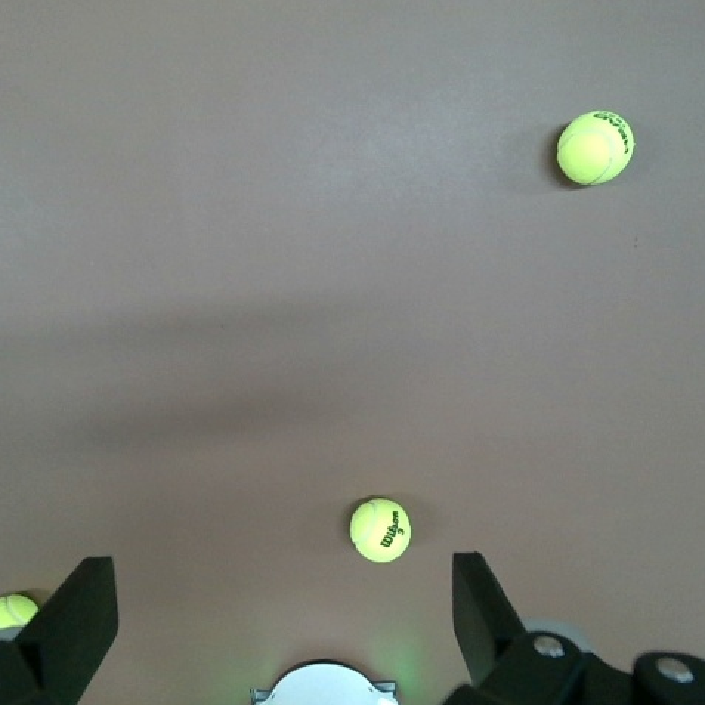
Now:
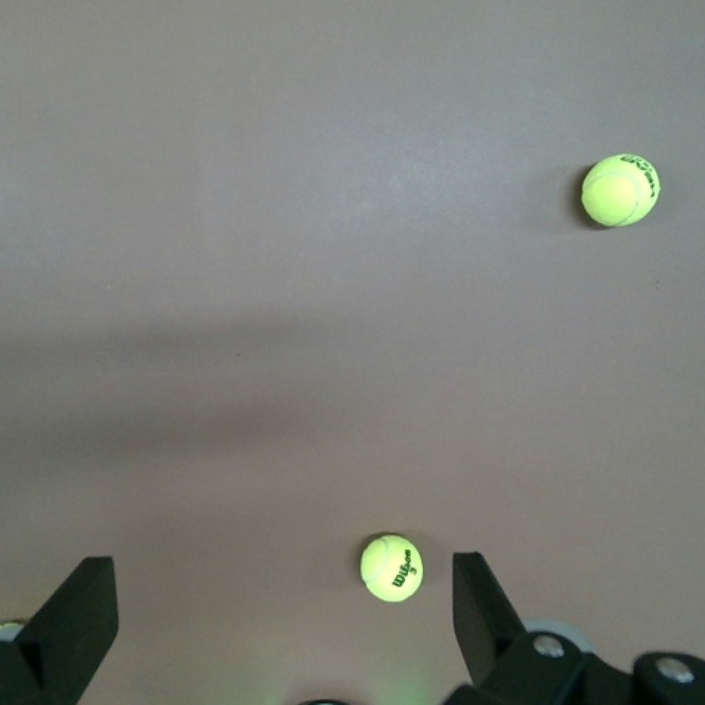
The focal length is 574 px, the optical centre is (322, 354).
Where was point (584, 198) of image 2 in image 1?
[559, 157]
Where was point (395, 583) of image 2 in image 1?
[383, 543]
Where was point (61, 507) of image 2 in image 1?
[56, 481]
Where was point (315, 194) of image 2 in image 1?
[292, 162]
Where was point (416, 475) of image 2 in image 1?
[402, 439]
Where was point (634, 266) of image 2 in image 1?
[612, 225]
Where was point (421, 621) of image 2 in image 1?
[411, 582]
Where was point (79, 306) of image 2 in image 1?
[63, 283]
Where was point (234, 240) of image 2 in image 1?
[213, 211]
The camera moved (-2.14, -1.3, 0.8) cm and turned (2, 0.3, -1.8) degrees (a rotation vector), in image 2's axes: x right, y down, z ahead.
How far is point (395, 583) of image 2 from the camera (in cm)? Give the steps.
Same point in image 1: (383, 543)
Lens distortion: small
Corrected for the turn = (383, 543) rotated by (-2, -0.3, 1.8) degrees = (374, 567)
Parallax in x = 374 - 395 = -21 px
Pixels from centre = 374 - 322 = 52 px
Depth = (focal length * move right - pixels from centre * move ahead) / parallax = (574 * (-2.14) - 52 * 0.8) / (-21) = (-1228.36 - 41.6) / (-21) = -1269.96 / (-21) = 60.5 cm
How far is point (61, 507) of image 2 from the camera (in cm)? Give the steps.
Same point in image 1: (56, 481)
Lens distortion: small
Corrected for the turn = (56, 481) rotated by (-2, -0.3, 1.8) degrees = (46, 494)
Parallax in x = 46 - 61 = -15 px
Pixels from centre = 46 - 322 = -276 px
Depth = (focal length * move right - pixels from centre * move ahead) / parallax = (574 * (-2.14) - (-276) * 0.8) / (-15) = (-1228.36 - (-220.8)) / (-15) = -1007.56 / (-15) = 67.2 cm
